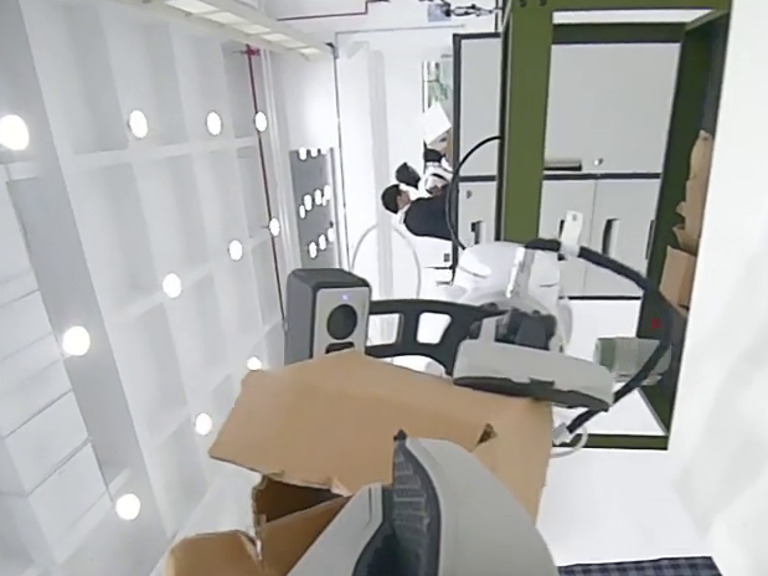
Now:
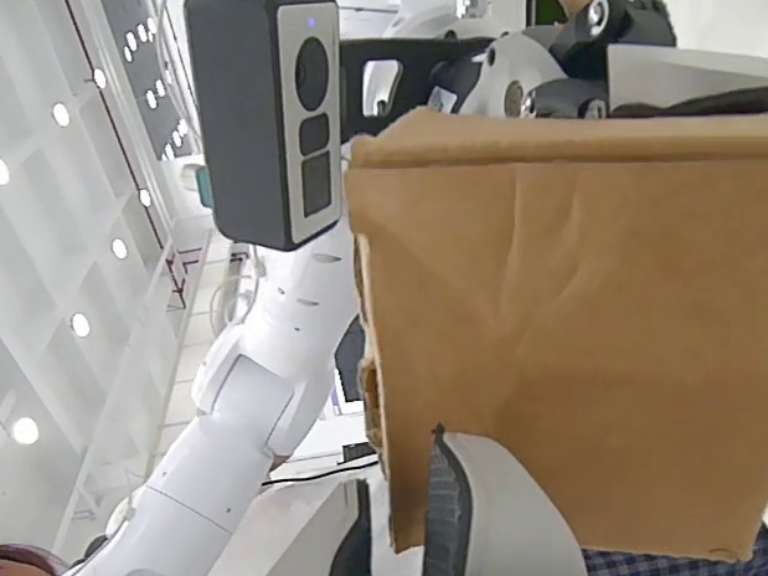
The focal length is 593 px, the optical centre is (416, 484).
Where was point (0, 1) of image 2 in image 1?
[210, 154]
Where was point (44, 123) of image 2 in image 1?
[219, 254]
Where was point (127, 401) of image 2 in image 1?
[222, 497]
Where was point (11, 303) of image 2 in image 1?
[150, 393]
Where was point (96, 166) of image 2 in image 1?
[251, 295]
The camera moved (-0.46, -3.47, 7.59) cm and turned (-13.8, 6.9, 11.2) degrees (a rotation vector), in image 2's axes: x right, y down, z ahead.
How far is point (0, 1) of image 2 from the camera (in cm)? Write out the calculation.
Match in image 1: (210, 154)
Lens distortion: too large to triangulate
Depth ≈ 488.0 cm
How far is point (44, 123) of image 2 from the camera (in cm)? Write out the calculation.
Match in image 1: (219, 254)
Lens distortion: too large to triangulate
Depth ≈ 534.0 cm
